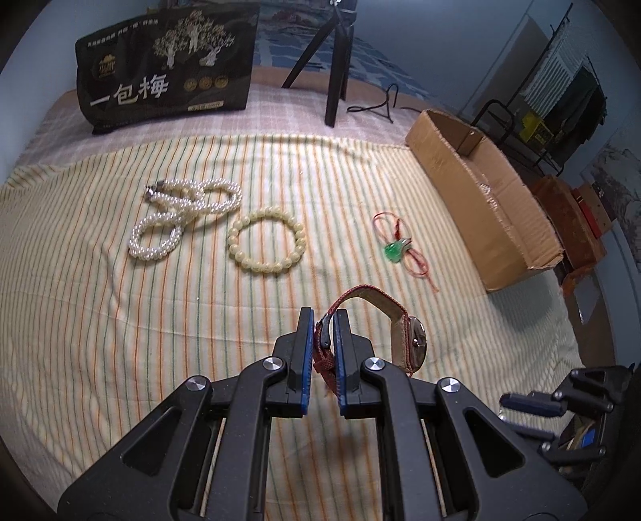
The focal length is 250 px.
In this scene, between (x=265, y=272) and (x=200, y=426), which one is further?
(x=265, y=272)

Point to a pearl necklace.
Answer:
(184,216)

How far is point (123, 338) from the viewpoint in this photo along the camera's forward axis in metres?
0.120

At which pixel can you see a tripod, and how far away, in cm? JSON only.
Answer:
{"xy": [336, 60], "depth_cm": 25.8}

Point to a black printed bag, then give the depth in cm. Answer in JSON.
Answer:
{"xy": [168, 67], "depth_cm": 18.6}

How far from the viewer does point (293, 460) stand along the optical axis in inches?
4.54

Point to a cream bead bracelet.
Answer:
(266, 242)

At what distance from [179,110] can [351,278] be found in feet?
0.942

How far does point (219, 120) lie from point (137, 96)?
0.392 ft

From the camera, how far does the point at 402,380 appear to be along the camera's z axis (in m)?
0.068

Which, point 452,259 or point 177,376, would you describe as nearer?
point 177,376

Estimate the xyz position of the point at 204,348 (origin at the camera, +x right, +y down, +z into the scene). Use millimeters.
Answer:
(-75, 61, 138)

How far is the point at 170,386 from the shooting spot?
0.117m

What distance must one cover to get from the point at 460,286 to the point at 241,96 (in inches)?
13.41

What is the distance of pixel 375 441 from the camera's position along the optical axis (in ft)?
0.438

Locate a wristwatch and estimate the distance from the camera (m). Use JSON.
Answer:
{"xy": [408, 341], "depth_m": 0.115}

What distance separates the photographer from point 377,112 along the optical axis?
0.374 m

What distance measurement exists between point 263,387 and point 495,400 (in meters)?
0.239

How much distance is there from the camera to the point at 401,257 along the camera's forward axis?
0.711 ft

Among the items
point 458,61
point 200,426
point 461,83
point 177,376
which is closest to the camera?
point 200,426

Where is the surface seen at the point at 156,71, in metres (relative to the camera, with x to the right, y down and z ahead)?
(-0.194, -0.213, 0.181)

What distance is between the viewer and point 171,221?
169mm
